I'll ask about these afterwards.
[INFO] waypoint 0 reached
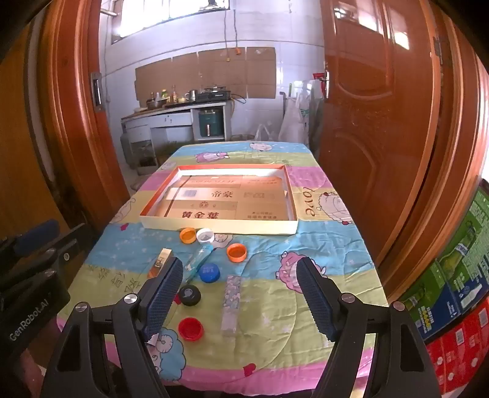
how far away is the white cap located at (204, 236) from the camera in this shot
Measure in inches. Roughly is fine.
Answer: 13 inches or so.
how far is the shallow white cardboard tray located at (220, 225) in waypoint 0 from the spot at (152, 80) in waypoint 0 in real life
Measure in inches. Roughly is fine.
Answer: ~98 inches
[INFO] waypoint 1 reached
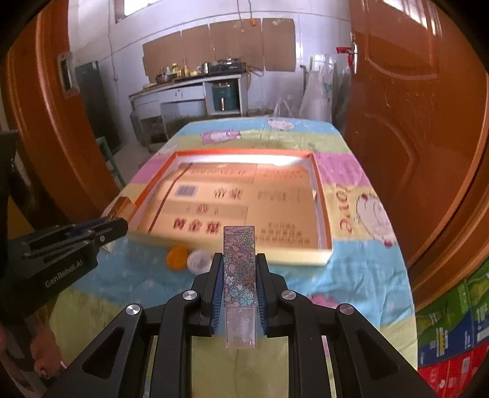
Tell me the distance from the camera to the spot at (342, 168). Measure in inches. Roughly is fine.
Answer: It's 14 inches away.
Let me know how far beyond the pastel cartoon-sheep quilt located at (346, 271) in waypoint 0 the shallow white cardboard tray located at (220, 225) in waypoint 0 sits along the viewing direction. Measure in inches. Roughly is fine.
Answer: The gap is 3 inches.
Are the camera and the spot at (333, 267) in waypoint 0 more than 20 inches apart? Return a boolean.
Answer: false
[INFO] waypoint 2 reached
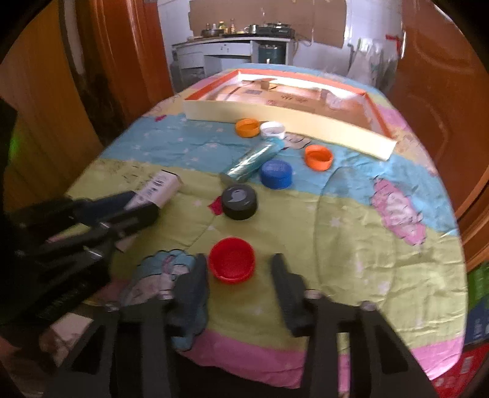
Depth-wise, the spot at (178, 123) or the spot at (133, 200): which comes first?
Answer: Should be the spot at (133, 200).
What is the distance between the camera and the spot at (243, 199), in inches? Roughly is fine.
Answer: The depth is 6 inches.
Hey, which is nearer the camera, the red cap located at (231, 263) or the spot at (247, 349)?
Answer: The nearer one is the spot at (247, 349).
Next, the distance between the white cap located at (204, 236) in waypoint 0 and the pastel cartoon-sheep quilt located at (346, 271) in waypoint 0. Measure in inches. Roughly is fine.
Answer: It's about 10 inches.
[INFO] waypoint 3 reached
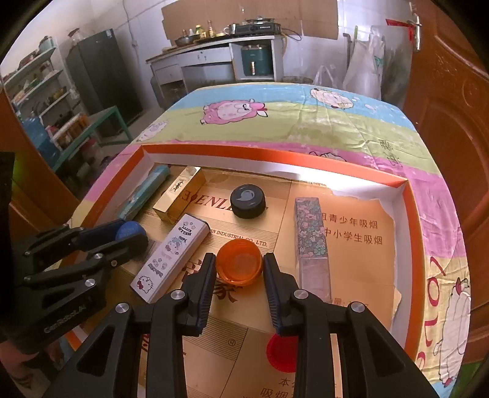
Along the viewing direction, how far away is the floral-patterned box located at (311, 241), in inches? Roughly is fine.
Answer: Maybe 5 inches.
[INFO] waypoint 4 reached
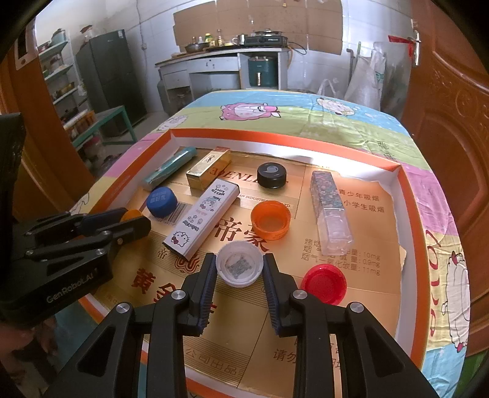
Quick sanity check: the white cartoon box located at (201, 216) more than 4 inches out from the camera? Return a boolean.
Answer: true
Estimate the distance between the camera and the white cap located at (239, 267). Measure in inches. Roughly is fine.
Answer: About 5 inches.
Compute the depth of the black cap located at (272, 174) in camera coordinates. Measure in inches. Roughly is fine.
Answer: Looks like 7 inches.
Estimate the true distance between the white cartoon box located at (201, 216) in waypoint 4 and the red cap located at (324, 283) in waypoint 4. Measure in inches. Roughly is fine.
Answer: roughly 4 inches
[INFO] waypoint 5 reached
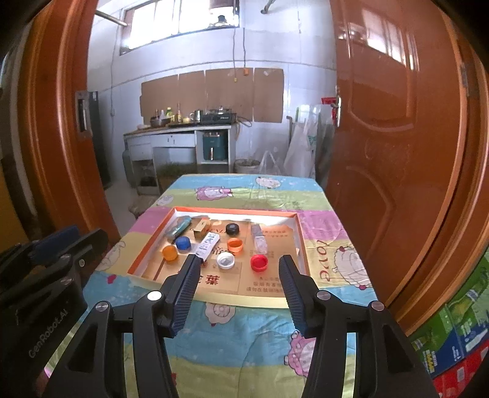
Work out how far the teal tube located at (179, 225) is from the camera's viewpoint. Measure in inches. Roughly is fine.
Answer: That's 16 inches.
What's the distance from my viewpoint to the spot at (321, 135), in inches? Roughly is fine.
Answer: 60 inches from the camera.
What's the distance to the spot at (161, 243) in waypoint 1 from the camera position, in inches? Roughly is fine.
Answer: Estimated at 10 inches.
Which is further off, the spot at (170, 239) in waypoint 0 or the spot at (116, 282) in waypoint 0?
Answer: Farther: the spot at (170, 239) in waypoint 0
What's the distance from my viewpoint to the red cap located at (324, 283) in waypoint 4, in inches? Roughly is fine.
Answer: Close to 4 inches.
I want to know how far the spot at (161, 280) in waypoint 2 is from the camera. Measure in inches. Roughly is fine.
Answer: About 5 inches.
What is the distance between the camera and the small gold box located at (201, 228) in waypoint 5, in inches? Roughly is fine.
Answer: Close to 16 inches.
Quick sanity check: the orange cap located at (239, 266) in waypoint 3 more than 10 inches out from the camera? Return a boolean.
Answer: false
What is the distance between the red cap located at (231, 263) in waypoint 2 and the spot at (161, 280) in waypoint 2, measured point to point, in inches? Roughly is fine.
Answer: I'd say 2 inches.
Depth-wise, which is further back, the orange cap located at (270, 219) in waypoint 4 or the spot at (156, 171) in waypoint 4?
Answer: That's the spot at (156, 171) in waypoint 4.
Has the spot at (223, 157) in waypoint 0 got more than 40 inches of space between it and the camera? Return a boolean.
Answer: false
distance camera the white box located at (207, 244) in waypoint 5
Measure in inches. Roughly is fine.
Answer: Depth: 14 inches.
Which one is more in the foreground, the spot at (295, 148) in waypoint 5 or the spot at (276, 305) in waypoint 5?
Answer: The spot at (276, 305) in waypoint 5 sits closer.
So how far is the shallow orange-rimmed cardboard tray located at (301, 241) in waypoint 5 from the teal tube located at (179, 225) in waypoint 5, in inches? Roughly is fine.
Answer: Straight line: 10 inches.
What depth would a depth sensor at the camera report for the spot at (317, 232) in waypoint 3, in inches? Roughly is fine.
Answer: Maybe 5 inches.
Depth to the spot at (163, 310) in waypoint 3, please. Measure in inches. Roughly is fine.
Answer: The spot at (163, 310) in waypoint 3 sits about 3 inches away.
